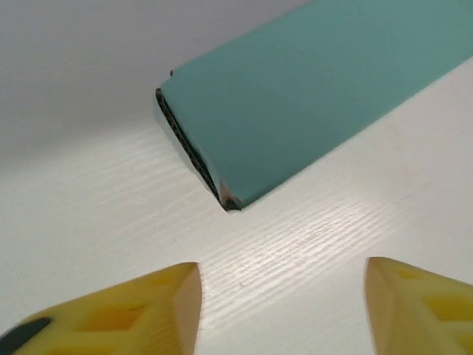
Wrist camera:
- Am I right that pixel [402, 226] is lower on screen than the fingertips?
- no
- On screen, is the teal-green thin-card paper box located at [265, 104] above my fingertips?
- yes
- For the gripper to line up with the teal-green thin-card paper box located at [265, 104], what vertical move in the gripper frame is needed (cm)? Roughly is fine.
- 4 centimeters up
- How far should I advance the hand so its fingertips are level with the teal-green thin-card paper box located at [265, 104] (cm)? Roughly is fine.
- about 2 centimeters
